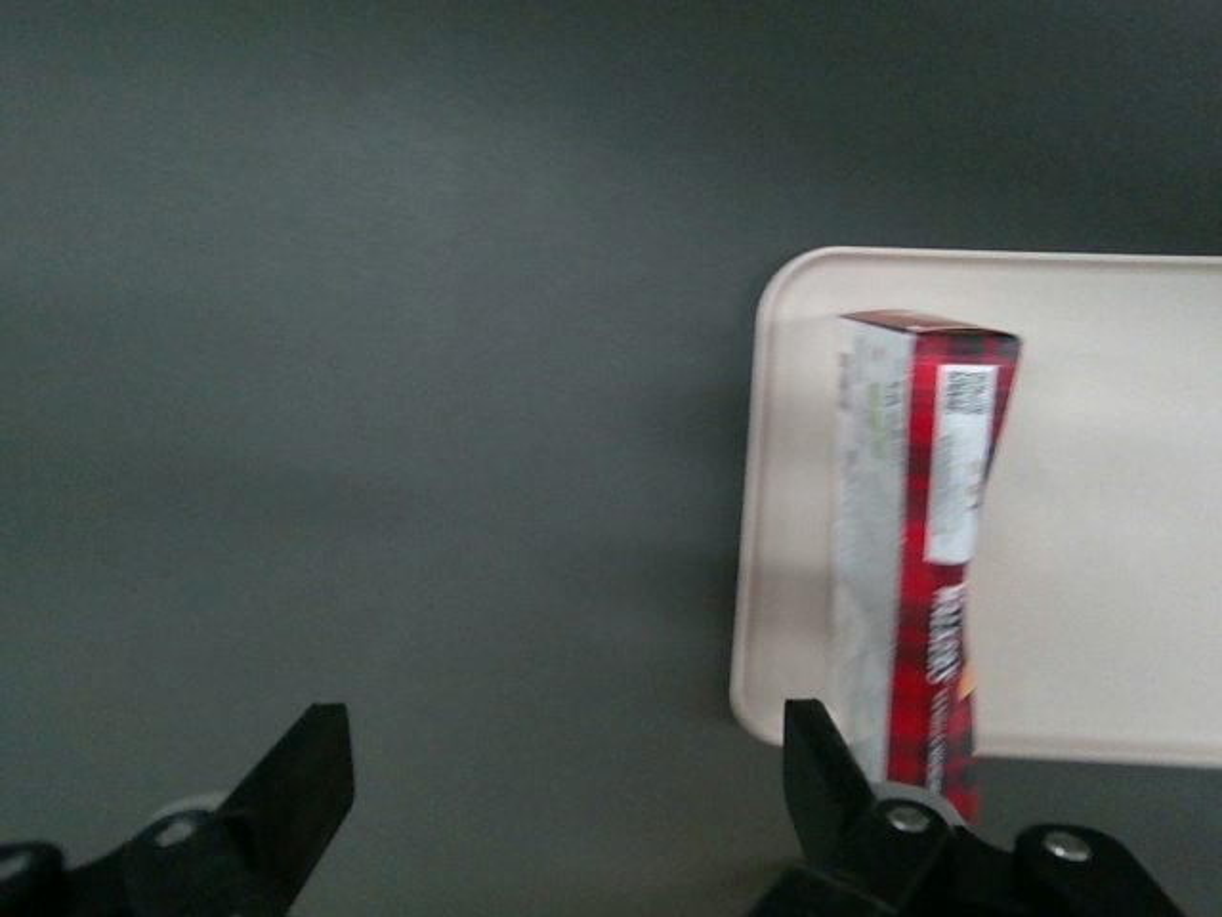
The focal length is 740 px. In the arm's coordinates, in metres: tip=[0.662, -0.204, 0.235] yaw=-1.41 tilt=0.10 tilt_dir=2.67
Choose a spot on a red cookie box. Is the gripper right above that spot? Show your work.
Red cookie box: at (917, 575)
Spot straight below the gripper: (615, 462)
Offset right in the picture ≈ 0.122 m
Offset up in the picture ≈ -0.020 m
Picture right, in the arm's axes = (cos(yaw), sin(yaw)) = (cos(-1.41), sin(-1.41)) = (0.160, -0.987)
Picture up, in the arm's axes = (-sin(yaw), cos(yaw)) = (0.987, 0.160)
Move = offset right × picture right + offset up × picture up = 0.122 × (0.160, -0.987) + (-0.020) × (0.987, 0.160) = (0.000, -0.124) m
Goal = tip + move = (0.662, -0.204) + (0.000, -0.124) = (0.662, -0.328) m
Length of the move = √(0.000² + (-0.124)²) = 0.124 m
Lined up (within 0.02 m)? 0.124 ≥ 0.02, so no
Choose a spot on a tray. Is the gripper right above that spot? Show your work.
Tray: at (1110, 575)
Spot straight below the gripper: (615, 462)
Offset right in the picture ≈ 0.259 m
Offset up in the picture ≈ -0.059 m
Picture right, in the arm's axes = (cos(yaw), sin(yaw)) = (cos(-1.41), sin(-1.41)) = (0.160, -0.987)
Picture up, in the arm's axes = (-sin(yaw), cos(yaw)) = (0.987, 0.160)
Move = offset right × picture right + offset up × picture up = 0.259 × (0.160, -0.987) + (-0.059) × (0.987, 0.160) = (-0.017, -0.265) m
Goal = tip + move = (0.662, -0.204) + (-0.017, -0.265) = (0.645, -0.469) m
Length of the move = √((-0.017)² + (-0.265)²) = 0.266 m
Lined up (within 0.02 m)? 0.266 ≥ 0.02, so no
